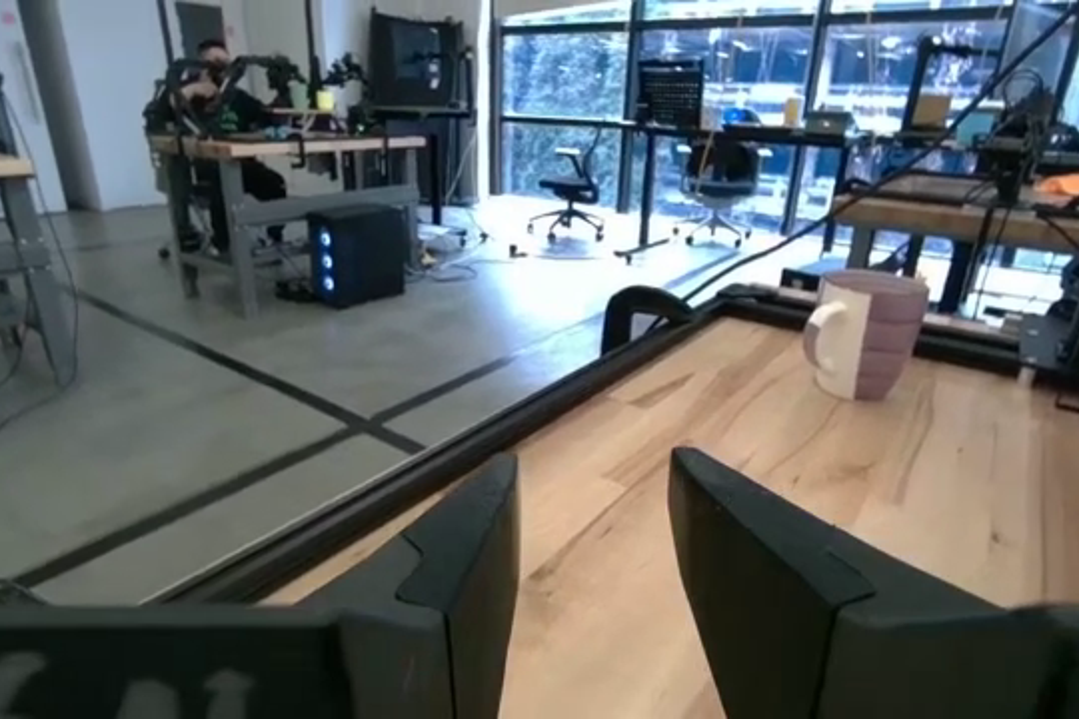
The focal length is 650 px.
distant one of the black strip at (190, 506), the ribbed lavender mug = the black strip
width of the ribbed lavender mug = 9.2 centimetres
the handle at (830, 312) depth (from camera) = 54.9 centimetres
